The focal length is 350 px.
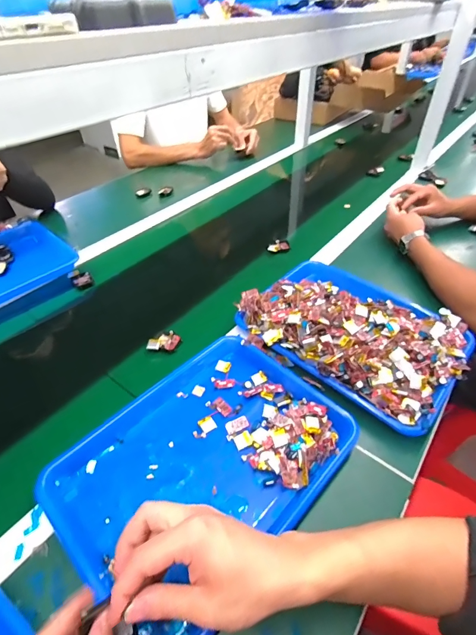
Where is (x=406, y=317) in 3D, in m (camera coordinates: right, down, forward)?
(0.274, -0.001, 0.561)

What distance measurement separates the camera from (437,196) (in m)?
0.790

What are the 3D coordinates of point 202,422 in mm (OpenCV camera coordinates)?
(-48, 142, 476)

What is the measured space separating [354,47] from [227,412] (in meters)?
0.569

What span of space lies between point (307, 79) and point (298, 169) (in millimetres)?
302

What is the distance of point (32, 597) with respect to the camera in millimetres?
355

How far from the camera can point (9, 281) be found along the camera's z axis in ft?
2.267

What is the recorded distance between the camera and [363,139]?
1402 millimetres

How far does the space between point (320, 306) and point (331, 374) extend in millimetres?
129

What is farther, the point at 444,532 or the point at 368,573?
the point at 444,532

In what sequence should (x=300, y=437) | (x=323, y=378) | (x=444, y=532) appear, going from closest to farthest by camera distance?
(x=444, y=532)
(x=300, y=437)
(x=323, y=378)

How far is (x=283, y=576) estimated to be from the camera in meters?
0.259

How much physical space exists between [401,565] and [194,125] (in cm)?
136.5

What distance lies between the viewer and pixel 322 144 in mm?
1379

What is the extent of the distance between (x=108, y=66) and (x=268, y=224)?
1.456 meters

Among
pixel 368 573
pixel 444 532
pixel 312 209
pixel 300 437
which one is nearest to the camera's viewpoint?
pixel 368 573

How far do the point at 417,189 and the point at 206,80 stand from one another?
639 millimetres

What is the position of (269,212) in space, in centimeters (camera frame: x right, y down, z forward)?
(15.7, -51.3, 168.4)

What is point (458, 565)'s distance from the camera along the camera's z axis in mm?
302

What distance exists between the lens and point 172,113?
120.2cm

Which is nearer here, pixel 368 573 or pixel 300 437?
pixel 368 573

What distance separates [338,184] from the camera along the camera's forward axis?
5.156 feet

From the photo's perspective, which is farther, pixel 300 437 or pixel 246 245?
pixel 246 245
